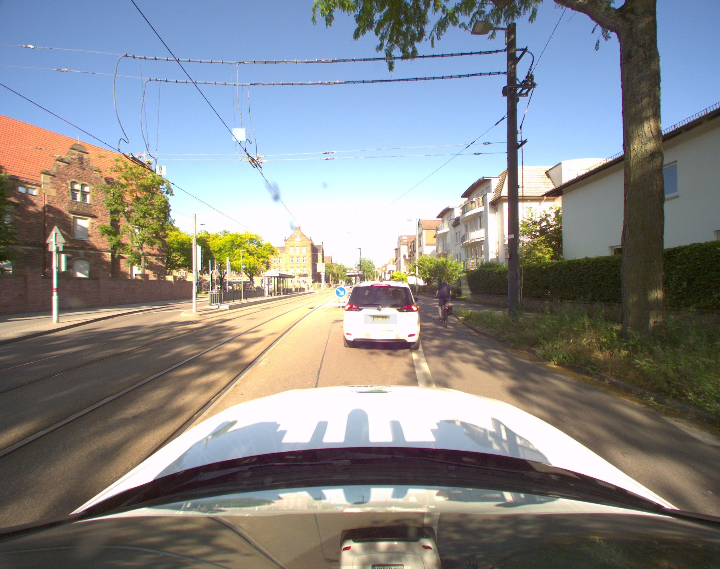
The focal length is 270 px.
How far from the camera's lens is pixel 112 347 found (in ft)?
23.6

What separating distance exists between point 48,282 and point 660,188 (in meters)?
27.0

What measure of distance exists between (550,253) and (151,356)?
65.5 ft

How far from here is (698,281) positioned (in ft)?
20.7

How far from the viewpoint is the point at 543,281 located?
1152cm

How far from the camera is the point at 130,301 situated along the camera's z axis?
2328cm

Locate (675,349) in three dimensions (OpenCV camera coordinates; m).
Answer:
(4.67, 0.98, 4.06)

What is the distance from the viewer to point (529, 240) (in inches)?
760

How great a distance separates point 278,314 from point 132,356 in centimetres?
841

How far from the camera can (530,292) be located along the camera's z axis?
41.8ft

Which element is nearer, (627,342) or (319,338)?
(627,342)

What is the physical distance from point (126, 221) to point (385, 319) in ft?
142

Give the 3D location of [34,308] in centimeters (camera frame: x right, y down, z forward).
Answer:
(-1893, 145, 1545)

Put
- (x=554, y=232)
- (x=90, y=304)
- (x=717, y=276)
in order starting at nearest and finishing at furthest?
1. (x=717, y=276)
2. (x=554, y=232)
3. (x=90, y=304)

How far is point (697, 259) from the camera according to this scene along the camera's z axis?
6.35m

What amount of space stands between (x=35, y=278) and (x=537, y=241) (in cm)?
3019

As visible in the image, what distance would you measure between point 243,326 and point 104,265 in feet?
114

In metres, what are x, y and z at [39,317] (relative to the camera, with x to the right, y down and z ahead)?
(-16.42, 1.71, 13.57)

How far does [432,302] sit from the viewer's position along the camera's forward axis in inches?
889

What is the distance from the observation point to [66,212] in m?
29.6

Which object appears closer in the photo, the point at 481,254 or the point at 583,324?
the point at 583,324

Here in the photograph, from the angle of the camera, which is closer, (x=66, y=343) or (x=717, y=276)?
(x=717, y=276)

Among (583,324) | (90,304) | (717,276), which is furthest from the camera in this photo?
(90,304)
